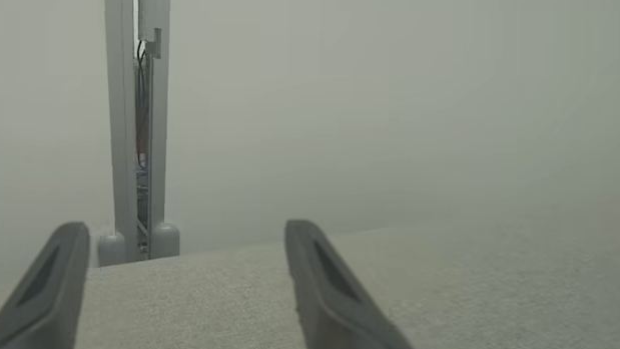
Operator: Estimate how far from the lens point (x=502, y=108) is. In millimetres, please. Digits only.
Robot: 840
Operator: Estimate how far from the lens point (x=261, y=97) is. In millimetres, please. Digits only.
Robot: 657
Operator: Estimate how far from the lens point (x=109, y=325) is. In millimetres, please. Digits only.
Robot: 289
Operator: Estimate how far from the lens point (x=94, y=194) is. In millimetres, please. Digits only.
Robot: 591
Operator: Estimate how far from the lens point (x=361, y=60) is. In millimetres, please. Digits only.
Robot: 700
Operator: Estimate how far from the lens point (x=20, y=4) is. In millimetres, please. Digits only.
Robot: 472
